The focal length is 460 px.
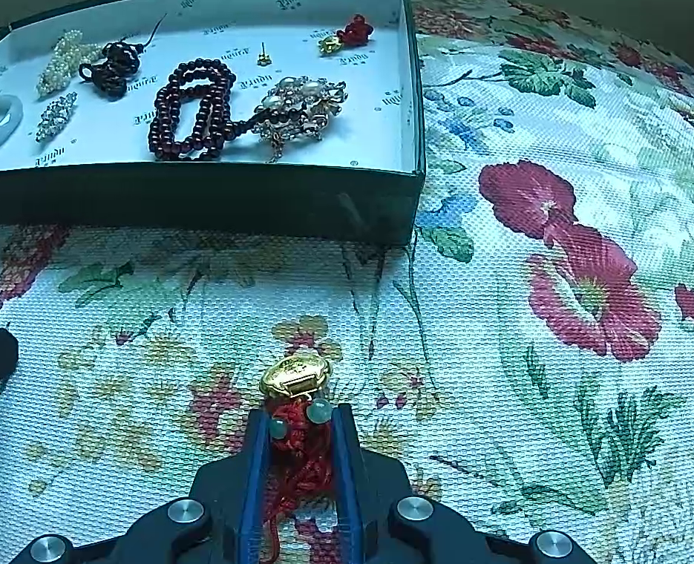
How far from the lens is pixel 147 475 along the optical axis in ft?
0.380

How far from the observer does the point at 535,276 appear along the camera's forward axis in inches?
6.36

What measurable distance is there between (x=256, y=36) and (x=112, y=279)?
7.79 inches

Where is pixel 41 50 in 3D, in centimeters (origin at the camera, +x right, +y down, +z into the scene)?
(-25.3, -20.6, 28.8)

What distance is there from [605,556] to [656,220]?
155 mm

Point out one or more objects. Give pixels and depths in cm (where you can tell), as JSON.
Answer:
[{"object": "red knotted cord charm", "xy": [299, 459]}, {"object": "floral bedspread", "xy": [592, 274], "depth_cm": 16.3}, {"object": "gold ingot", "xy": [295, 377], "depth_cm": 12.9}]

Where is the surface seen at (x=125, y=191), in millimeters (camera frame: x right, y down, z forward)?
(-80, -34, 150)

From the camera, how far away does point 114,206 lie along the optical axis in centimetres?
15.9

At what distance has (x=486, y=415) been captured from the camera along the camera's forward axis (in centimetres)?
13.1

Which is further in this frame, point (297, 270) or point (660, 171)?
point (660, 171)

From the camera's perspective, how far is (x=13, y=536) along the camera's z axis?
98mm

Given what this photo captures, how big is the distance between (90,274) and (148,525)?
0.399 ft

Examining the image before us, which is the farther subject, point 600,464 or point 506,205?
point 506,205

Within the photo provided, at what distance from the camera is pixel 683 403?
132mm

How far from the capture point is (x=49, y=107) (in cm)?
20.7

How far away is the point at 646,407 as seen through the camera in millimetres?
131

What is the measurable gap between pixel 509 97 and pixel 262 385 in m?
0.208

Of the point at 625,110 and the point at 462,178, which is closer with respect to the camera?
the point at 462,178
